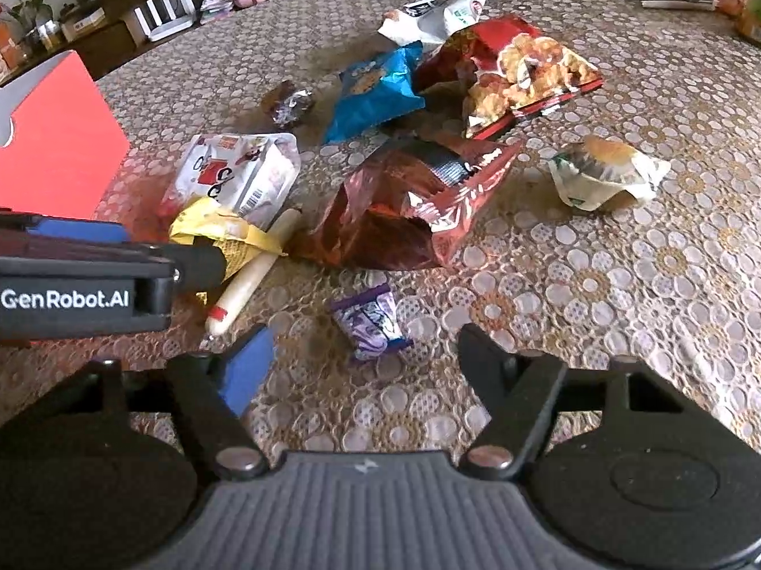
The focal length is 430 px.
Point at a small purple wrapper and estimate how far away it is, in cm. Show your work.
Pixel: (371, 317)
Endpoints: (345, 333), (396, 314)
Size in pixels = sqrt((396 - 345)^2 + (333 - 314)^2) = 54 px
Physical size ≈ 2.3 cm
Depth = focal length * physical size / size in pixels = 430 * 2.3 / 54 = 18.3 cm
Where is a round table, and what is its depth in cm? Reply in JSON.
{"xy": [685, 305], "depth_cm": 15.7}
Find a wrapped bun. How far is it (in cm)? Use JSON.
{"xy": [605, 177], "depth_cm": 17.6}
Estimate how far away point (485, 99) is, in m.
0.233
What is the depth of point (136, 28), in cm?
153.9
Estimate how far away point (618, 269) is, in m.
0.178
